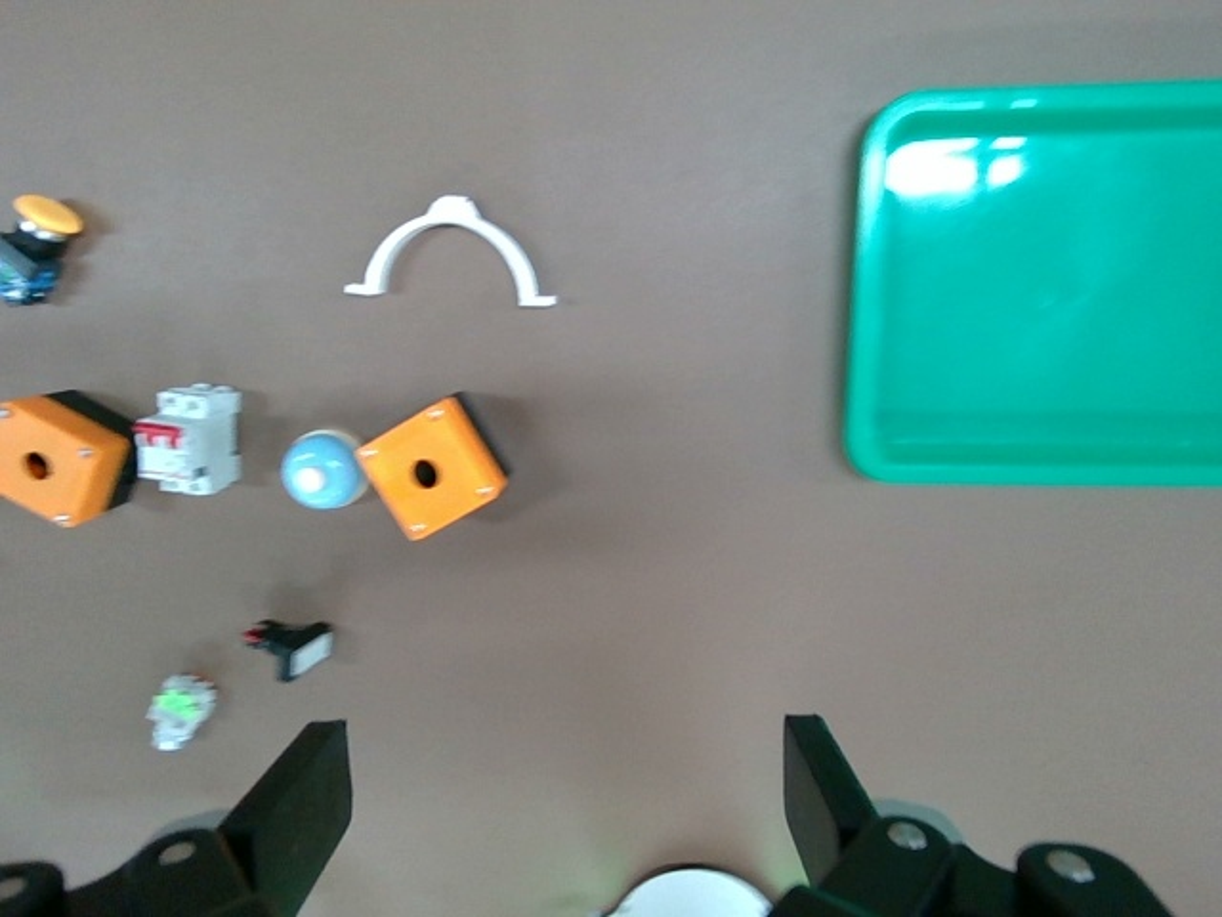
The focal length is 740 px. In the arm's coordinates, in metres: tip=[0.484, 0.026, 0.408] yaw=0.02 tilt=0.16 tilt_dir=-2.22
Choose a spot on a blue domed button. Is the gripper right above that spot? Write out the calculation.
Blue domed button: pixel (319, 469)
Going straight down, the gripper lands at: (649, 411)
Gap right in the image ≈ -0.245 m
Gap up in the image ≈ -0.037 m
Image right, in the arm's axes = (cos(yaw), sin(yaw)) = (cos(0.02), sin(0.02)) = (1.000, 0.020)
Image up, in the arm's axes = (-sin(yaw), cos(yaw)) = (-0.020, 1.000)
Move = gap right × image right + gap up × image up = -0.245 × (1.000, 0.020) + (-0.037) × (-0.020, 1.000) = (-0.244, -0.042) m
New position = tip + move = (0.484, 0.026) + (-0.244, -0.042) = (0.240, -0.016) m
Distance to move = √((-0.244)² + (-0.042)²) = 0.248 m
Lined up (within 0.02 m)? 0.248 ≥ 0.02, so no
